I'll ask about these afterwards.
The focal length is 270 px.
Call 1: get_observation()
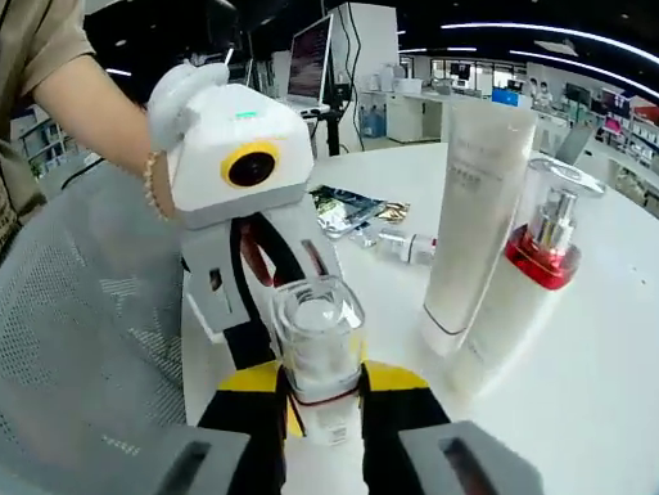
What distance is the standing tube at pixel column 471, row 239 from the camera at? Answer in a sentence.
That's 13.8cm.

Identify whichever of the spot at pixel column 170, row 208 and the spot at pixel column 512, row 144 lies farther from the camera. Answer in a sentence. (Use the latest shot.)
The spot at pixel column 170, row 208 is further.

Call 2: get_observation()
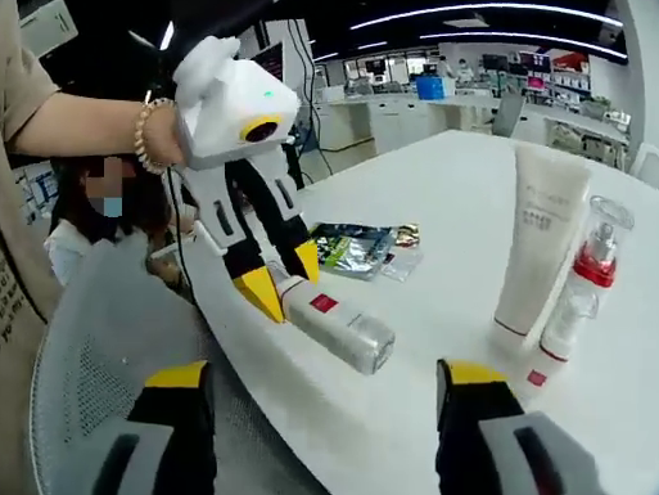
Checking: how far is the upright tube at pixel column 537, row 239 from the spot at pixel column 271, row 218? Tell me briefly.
Just about 20.6cm.

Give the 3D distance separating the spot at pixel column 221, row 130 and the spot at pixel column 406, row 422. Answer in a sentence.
My estimate is 25.3cm.

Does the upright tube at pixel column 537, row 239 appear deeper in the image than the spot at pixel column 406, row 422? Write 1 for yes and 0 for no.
0

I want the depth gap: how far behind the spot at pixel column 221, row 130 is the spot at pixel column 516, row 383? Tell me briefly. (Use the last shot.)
Around 4.3cm deeper.

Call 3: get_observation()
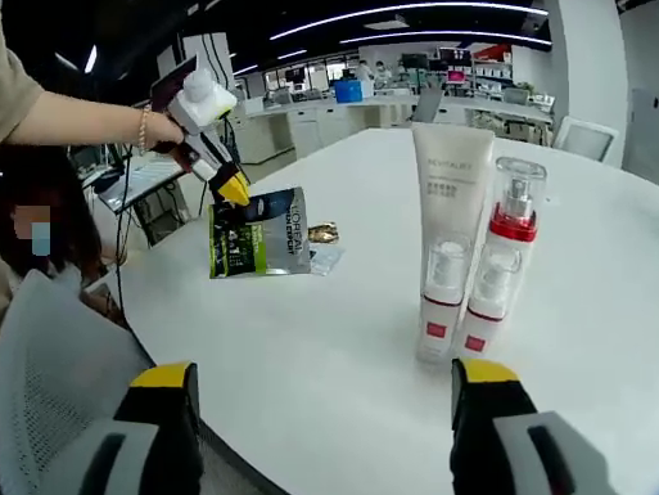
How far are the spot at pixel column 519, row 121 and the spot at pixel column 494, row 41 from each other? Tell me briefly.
~243.7cm

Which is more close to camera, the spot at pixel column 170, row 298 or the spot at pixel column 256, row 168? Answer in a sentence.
It looks like the spot at pixel column 170, row 298 is nearer.

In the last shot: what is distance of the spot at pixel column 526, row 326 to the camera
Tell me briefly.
Approximately 21.8cm.

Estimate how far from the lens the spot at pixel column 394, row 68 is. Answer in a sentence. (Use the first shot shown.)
Its depth is about 317.1cm.

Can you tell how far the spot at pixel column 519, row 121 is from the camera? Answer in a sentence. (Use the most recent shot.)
I'd estimate 271.6cm.

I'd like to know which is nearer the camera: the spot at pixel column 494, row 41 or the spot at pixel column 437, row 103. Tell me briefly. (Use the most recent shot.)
Should be the spot at pixel column 437, row 103.

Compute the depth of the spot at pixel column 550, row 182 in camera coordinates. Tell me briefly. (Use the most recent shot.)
48.2cm, roughly.

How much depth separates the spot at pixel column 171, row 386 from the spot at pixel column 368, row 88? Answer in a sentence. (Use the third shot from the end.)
The spot at pixel column 368, row 88 is farther by 352.2cm.

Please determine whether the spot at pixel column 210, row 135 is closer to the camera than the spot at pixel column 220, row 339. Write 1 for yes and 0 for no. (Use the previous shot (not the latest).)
1

